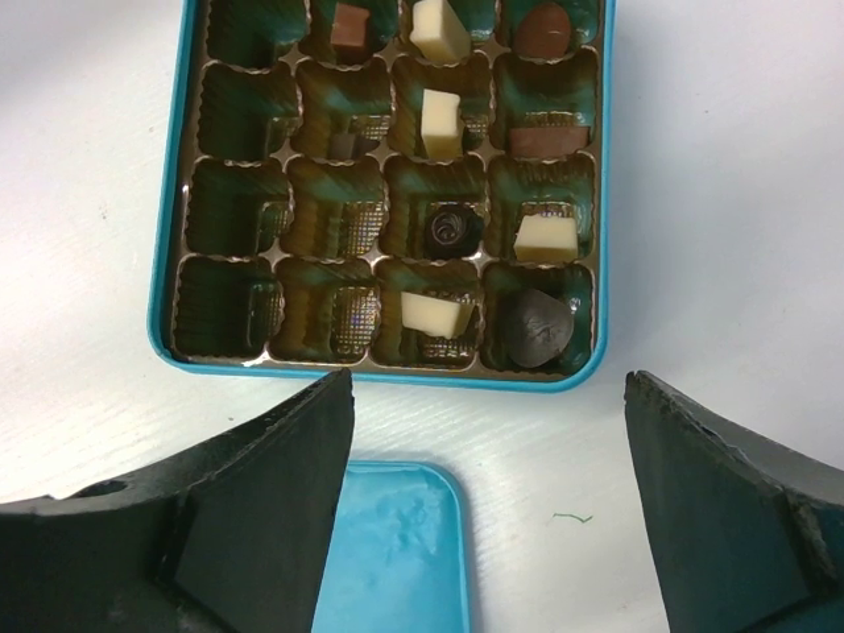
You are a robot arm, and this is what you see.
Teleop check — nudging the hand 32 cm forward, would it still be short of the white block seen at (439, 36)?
No.
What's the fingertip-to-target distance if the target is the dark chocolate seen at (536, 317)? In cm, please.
I estimate 9.4 cm.
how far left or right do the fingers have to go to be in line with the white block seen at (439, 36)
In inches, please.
Probably 0.8 in to the left.
